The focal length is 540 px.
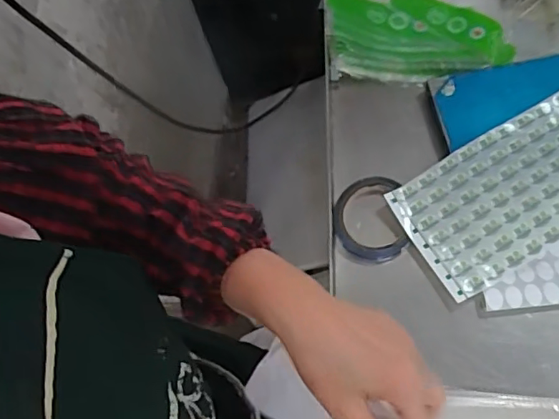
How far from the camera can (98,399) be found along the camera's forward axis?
27.9cm

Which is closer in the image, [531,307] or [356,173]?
[531,307]

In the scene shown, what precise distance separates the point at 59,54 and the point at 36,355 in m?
0.588

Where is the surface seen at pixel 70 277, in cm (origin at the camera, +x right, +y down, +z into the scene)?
(-10.4, 3.5, 28.4)

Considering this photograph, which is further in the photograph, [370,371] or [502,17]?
[502,17]

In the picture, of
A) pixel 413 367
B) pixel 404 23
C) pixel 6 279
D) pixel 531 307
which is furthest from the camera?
pixel 404 23

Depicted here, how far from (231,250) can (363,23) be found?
389 mm

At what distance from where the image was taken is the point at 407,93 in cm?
63.0

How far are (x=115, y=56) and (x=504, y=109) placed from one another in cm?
58.0

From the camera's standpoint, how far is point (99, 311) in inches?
11.75

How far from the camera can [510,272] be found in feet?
1.718

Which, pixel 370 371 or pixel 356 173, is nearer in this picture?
pixel 370 371

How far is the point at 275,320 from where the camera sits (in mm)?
351

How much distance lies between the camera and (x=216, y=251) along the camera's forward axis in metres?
0.358

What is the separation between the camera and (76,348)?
27.9cm

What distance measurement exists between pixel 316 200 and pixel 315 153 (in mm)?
125

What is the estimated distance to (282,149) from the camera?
135.5cm

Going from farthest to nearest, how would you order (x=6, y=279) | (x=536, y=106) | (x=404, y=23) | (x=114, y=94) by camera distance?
(x=114, y=94), (x=404, y=23), (x=536, y=106), (x=6, y=279)

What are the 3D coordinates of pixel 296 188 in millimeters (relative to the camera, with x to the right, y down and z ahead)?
(48, -51, 1389)

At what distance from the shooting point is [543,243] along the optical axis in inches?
21.00

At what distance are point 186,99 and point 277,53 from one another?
36.0 cm

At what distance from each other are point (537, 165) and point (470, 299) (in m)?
0.166

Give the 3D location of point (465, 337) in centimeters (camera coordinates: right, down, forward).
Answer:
(18.8, 12.9, 51.4)
